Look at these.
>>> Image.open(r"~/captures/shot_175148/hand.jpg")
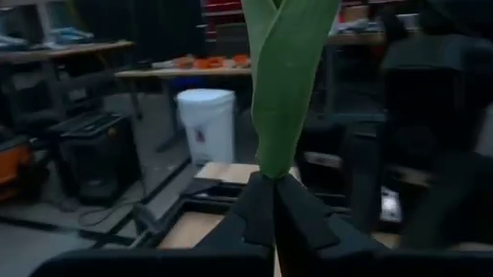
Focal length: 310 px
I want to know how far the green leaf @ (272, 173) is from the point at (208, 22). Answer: 367.5 cm
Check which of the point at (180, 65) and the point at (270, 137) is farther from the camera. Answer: That's the point at (180, 65).
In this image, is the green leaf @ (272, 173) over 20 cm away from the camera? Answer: Nope
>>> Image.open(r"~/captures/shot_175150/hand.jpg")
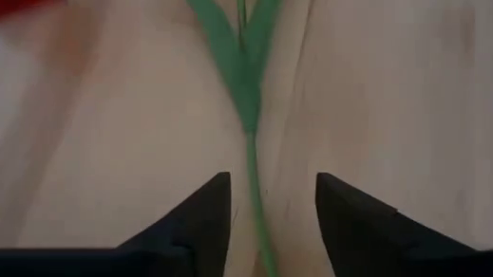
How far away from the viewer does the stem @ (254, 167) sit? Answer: About 15.9 cm.
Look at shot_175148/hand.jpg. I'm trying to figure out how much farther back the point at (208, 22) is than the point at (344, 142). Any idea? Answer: Estimated 327.0 cm.
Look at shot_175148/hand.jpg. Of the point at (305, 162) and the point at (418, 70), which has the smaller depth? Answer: The point at (418, 70) is in front.
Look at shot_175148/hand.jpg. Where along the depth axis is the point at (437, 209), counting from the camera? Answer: 16.9 cm, roughly.
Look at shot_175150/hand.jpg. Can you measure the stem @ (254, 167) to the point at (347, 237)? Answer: Roughly 8.2 cm in a straight line.
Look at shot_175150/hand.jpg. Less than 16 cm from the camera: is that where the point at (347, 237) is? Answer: Yep
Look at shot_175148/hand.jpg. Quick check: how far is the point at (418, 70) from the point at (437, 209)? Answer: About 8.3 cm.
